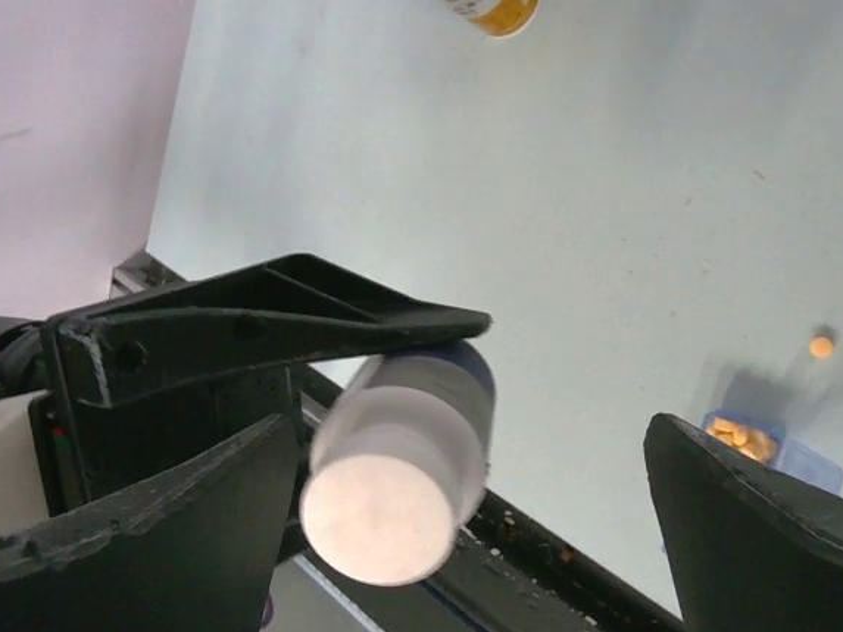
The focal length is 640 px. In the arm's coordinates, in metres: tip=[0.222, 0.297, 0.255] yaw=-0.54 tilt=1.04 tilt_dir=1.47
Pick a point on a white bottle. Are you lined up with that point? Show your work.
White bottle: pixel (400, 444)
Spot straight below the gripper: (730, 388)
Offset right in the picture ≈ -0.016 m
Offset up in the picture ≈ -0.004 m
Picture right, in the arm's axes = (cos(yaw), sin(yaw)) = (cos(-0.54), sin(-0.54)) = (0.858, -0.514)
Picture up, in the arm's axes = (-sin(yaw), cos(yaw)) = (0.514, 0.858)
Move = offset right × picture right + offset up × picture up = -0.016 × (0.858, -0.514) + (-0.004) × (0.514, 0.858) = (-0.016, 0.005) m
New position = tip + move = (0.222, 0.297) + (-0.016, 0.005) = (0.206, 0.302) m
Length of the move = √((-0.016)² + 0.005²) = 0.017 m
Lined up (within 0.02 m)? 0.017 < 0.02, so yes
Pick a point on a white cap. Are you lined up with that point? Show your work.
White cap: pixel (378, 515)
Spot straight below the gripper: (730, 388)
Offset right in the picture ≈ -0.020 m
Offset up in the picture ≈ -0.021 m
Picture right, in the arm's axes = (cos(yaw), sin(yaw)) = (cos(-0.54), sin(-0.54)) = (0.858, -0.514)
Picture up, in the arm's axes = (-sin(yaw), cos(yaw)) = (0.514, 0.858)
Move = offset right × picture right + offset up × picture up = -0.020 × (0.858, -0.514) + (-0.021) × (0.514, 0.858) = (-0.028, -0.008) m
New position = tip + move = (0.222, 0.297) + (-0.028, -0.008) = (0.194, 0.289) m
Length of the move = √((-0.028)² + (-0.008)²) = 0.029 m
Lined up (within 0.02 m)? 0.029 ≥ 0.02, so no
